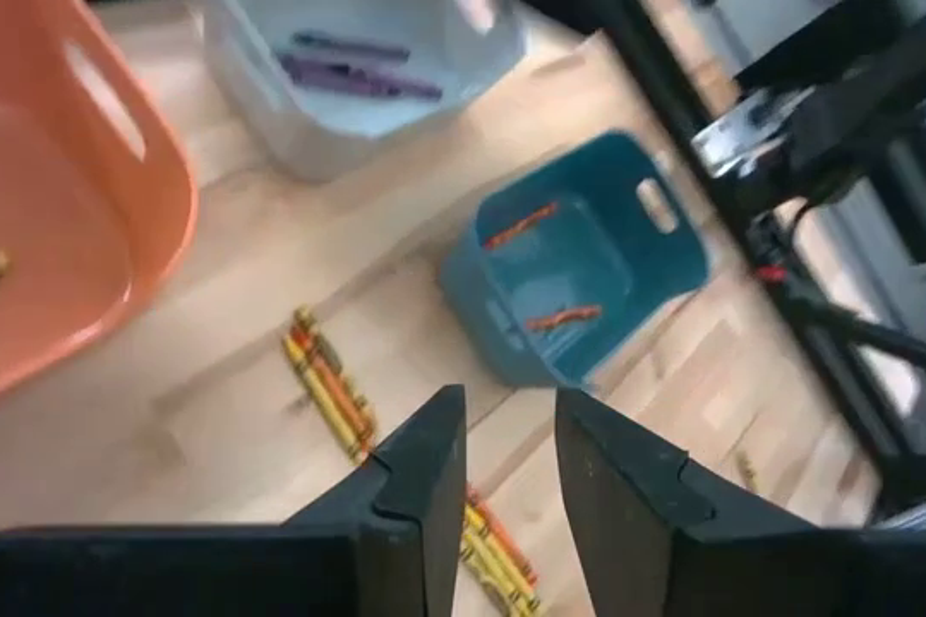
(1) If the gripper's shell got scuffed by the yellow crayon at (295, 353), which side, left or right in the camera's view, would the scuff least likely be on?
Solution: right
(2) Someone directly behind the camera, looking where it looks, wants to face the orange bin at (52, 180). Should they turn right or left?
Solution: left
